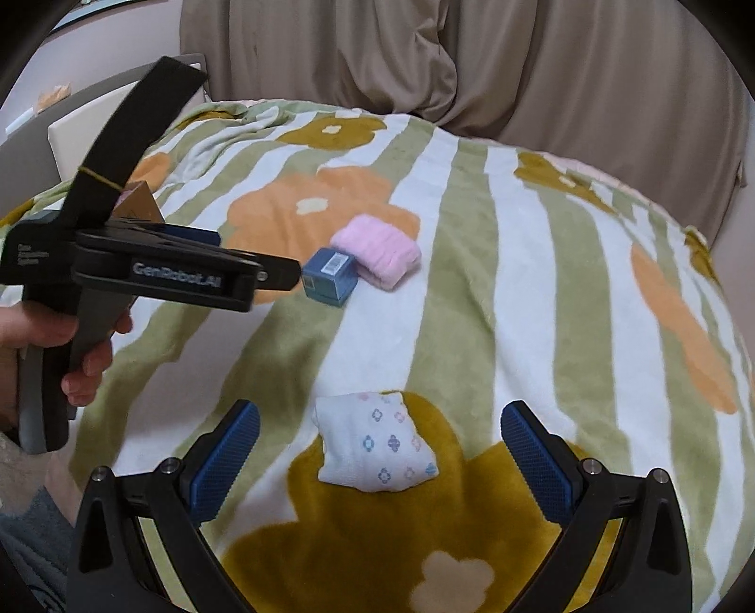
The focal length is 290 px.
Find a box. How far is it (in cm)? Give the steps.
Pixel: (329, 276)
Edge pixels: (319, 302), (339, 251)
Size in pixels = sqrt((339 - 319)^2 + (302 - 251)^2) = 55 px
Real size ≈ 4.9 cm
Depth = focal length * real size / size in pixels = 290 * 4.9 / 55 = 25.8 cm
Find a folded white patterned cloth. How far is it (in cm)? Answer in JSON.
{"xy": [375, 443], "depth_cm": 14.4}
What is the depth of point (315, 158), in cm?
44.8
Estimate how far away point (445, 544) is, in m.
0.118
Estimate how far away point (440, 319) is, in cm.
25.1
